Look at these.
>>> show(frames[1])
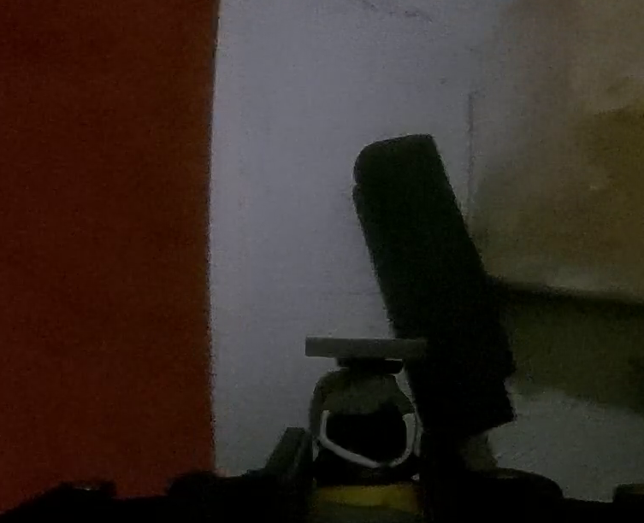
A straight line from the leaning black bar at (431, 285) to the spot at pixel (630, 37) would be 3.7 in long.
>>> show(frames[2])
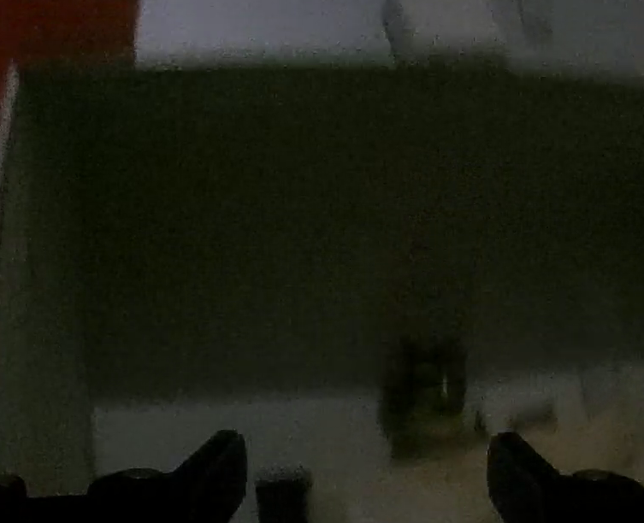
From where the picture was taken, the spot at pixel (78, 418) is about 10.0 in away.
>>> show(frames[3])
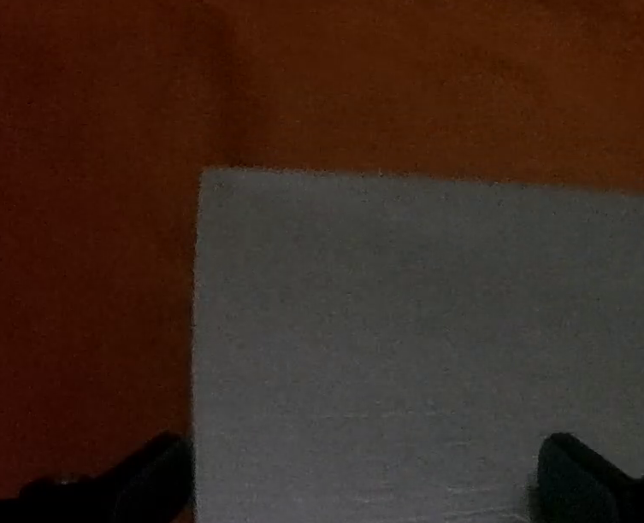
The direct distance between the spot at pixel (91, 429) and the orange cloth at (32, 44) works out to 8.5 in.
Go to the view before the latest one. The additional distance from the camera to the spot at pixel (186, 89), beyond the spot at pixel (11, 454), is 1.5 in.
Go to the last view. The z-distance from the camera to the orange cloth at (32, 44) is 12.7 in.
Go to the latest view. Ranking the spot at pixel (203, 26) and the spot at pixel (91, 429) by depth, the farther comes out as the spot at pixel (203, 26).
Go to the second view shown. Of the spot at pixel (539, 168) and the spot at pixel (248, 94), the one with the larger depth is the spot at pixel (539, 168).
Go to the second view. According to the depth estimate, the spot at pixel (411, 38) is 12.3 in from the camera.
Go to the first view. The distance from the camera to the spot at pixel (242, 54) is 9.5 in.
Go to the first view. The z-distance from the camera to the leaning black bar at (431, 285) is 7.6 in.
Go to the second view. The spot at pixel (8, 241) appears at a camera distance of 7.8 in.
